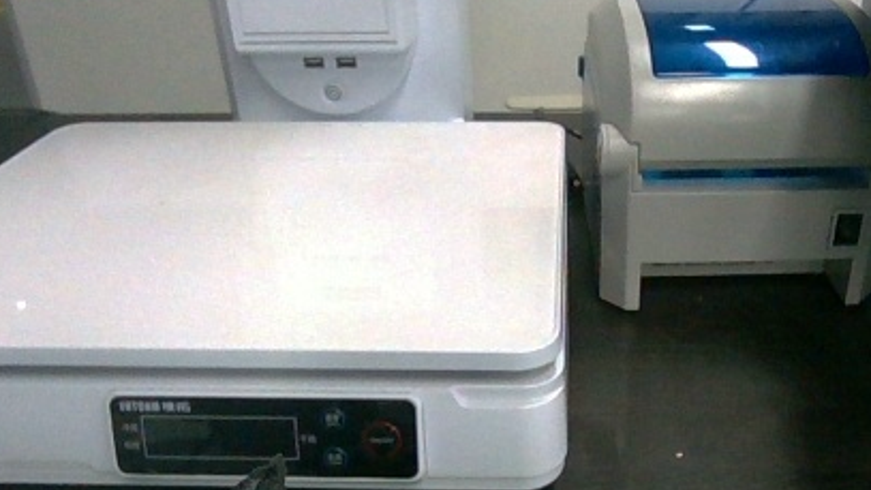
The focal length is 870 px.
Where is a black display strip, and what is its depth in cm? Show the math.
Pixel: (330, 437)
Edges: (111, 434), (417, 439)
Span in pixels = √((417 − 111)² + (439 − 434)²) = 306 px
Actual span ≈ 13.0 cm
Distance = focal length × actual span ÷ span in pixels = 870 × 13.0 ÷ 306 = 37.0 cm
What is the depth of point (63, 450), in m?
0.377
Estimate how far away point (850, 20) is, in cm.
50.4
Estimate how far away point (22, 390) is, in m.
0.365
